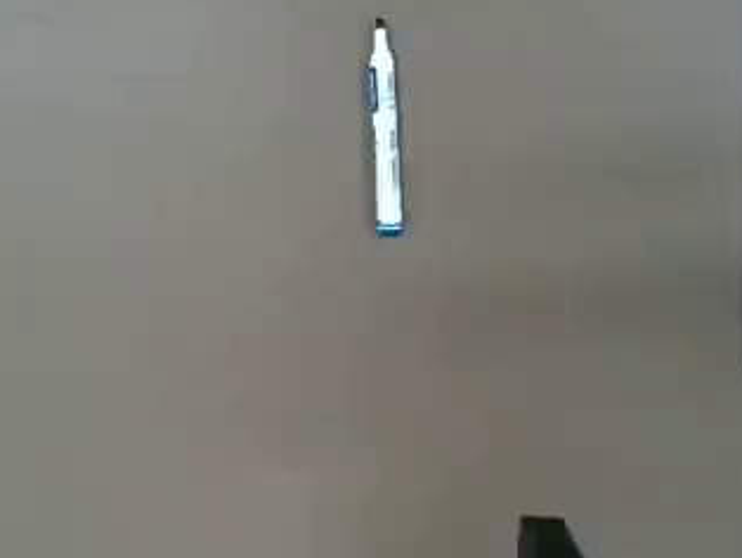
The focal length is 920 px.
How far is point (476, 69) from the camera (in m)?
0.577
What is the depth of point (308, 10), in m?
0.578
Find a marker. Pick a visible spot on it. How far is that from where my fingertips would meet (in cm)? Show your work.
Where the fingertips would meet: at (255, 530), depth ≈ 15.6 cm
Marker: at (381, 60), depth ≈ 57.4 cm
Forward = object depth - fingertip depth = 57.4 - 15.6 = 41.8 cm
Right of the fingertips ≈ 5.7 cm
Down from the fingertips ≈ -15.9 cm
Total distance = sqrt(forward^2 + right^2 + down^2) = sqrt(41.8^2 + 5.7^2 + (-15.9)^2) = 45.1 cm
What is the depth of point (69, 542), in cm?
64.1
